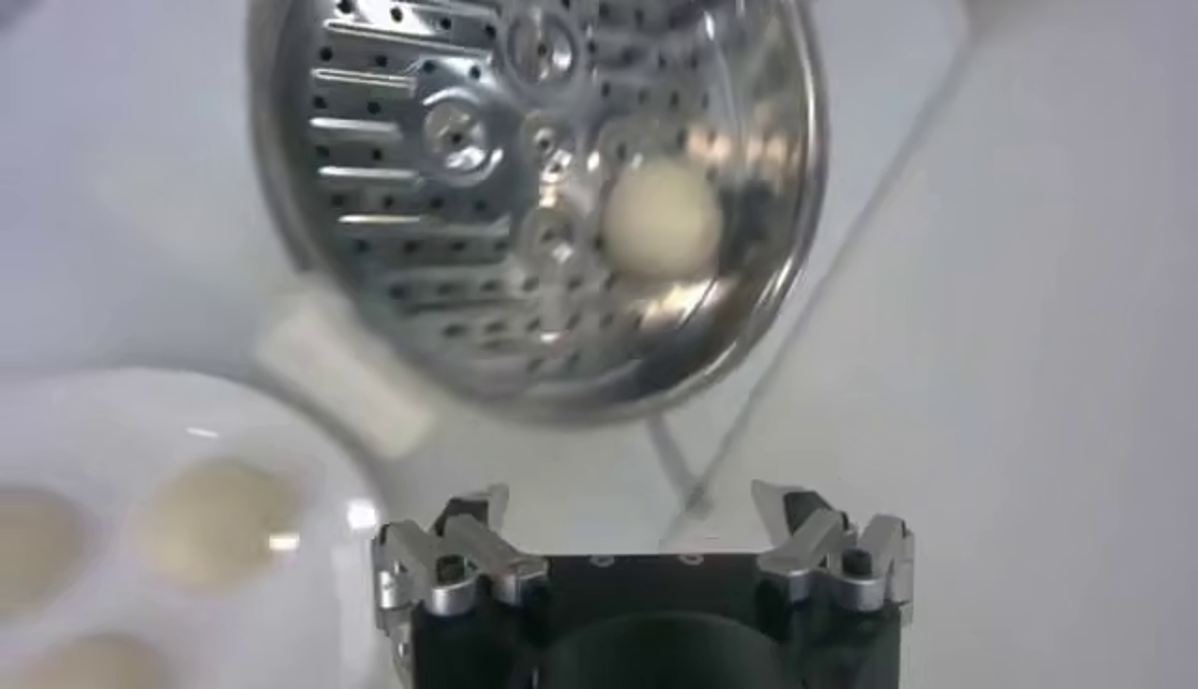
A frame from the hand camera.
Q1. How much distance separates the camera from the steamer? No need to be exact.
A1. approx. 13 inches

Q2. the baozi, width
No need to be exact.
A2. approx. 3 inches

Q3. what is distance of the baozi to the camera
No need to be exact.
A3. approx. 14 inches

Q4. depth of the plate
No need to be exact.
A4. approx. 15 inches

